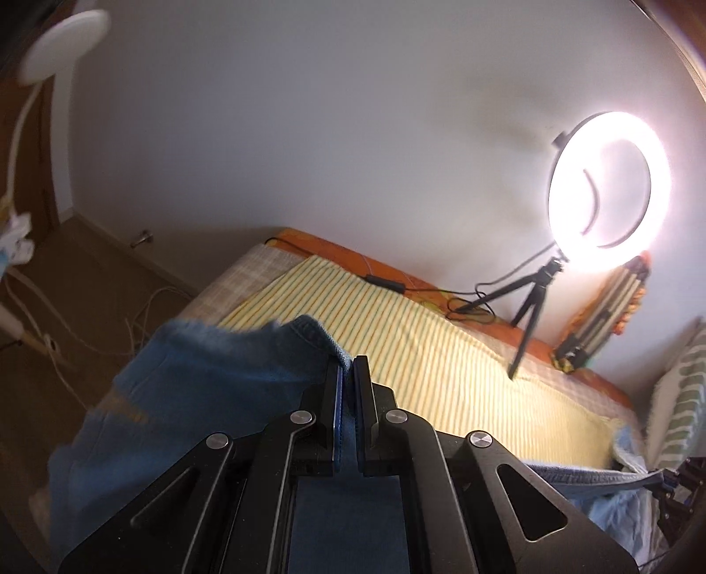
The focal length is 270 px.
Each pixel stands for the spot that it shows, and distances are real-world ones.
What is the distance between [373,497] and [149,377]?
231mm

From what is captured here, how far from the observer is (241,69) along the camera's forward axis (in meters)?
0.331

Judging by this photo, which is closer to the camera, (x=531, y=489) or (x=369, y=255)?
(x=531, y=489)

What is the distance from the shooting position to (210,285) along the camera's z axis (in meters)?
0.330

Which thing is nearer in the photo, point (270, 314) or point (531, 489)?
point (531, 489)

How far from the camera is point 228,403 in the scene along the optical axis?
210 millimetres

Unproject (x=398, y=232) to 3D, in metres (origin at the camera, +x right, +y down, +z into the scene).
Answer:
(0.081, -0.100, 0.459)

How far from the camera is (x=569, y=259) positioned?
1.013 ft

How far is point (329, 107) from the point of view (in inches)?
14.01

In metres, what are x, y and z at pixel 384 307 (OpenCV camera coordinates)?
(0.049, 0.024, 0.396)

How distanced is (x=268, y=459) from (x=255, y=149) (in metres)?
0.499

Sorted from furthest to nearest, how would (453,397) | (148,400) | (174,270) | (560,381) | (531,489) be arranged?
(174,270) > (560,381) > (453,397) > (148,400) > (531,489)

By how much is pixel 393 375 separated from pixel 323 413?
0.248 meters

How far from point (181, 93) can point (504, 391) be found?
31.44 inches

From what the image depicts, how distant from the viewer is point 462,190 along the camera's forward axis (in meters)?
0.384

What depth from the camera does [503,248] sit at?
414 mm

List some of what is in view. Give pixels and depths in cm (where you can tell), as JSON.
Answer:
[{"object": "ring light", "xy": [609, 197]}, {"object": "striped sheet", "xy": [441, 362], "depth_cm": 34.5}, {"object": "jeans", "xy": [212, 398], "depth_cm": 21.0}]

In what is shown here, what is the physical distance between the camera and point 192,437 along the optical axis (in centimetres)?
17.9
